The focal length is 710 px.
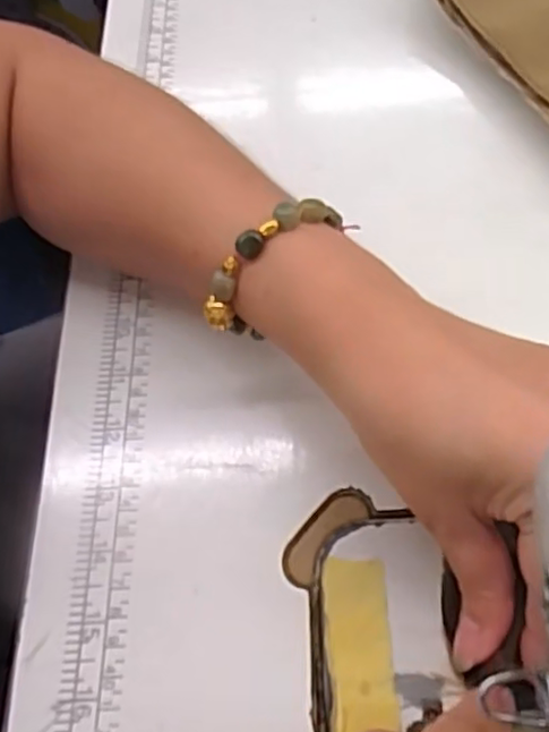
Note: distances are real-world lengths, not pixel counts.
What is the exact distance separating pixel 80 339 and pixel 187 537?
0.350 feet

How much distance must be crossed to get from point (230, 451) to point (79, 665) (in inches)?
3.76

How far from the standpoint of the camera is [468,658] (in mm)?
260

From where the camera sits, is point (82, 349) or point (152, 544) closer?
point (152, 544)

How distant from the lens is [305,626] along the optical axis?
283mm

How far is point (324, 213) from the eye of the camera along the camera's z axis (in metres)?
0.283

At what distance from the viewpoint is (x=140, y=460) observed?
313 mm

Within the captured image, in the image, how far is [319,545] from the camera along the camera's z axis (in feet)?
0.965

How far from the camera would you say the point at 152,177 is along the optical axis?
283mm

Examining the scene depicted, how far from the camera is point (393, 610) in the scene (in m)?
0.280

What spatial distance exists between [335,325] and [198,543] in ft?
0.366

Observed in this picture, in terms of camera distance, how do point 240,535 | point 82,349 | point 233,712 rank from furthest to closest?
point 82,349 → point 240,535 → point 233,712

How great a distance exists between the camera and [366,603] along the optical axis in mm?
281

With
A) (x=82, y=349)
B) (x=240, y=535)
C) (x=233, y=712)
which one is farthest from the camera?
(x=82, y=349)

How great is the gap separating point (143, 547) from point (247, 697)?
69 mm

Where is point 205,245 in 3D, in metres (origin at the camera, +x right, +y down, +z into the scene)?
(-0.027, -0.048, 0.279)

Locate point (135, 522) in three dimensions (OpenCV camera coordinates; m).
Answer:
(-0.056, 0.063, 0.304)

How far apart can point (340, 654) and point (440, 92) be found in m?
0.297

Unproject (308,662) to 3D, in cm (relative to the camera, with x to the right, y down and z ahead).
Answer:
(1.3, 10.8, 27.7)

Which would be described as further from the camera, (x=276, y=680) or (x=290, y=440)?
(x=290, y=440)

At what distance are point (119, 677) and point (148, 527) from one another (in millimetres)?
53

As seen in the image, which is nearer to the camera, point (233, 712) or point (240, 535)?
point (233, 712)

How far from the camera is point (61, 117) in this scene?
0.294 metres
